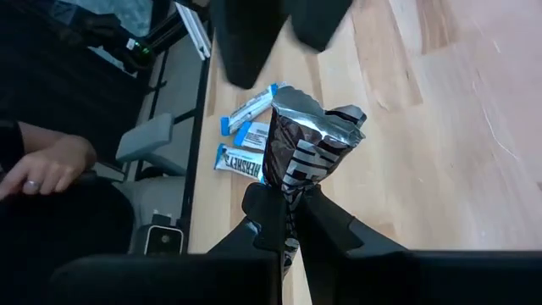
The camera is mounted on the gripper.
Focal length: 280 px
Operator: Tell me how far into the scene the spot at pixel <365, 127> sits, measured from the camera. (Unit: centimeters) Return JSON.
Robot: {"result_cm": 24.9}
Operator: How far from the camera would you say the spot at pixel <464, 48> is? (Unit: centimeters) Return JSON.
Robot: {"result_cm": 22.3}
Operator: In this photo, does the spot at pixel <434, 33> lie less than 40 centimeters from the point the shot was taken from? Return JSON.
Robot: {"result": true}
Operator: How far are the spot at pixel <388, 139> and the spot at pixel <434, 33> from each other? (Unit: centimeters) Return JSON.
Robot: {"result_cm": 10.7}
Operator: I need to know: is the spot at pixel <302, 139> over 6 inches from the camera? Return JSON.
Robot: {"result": false}
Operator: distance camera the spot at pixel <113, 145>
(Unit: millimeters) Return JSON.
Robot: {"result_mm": 2191}
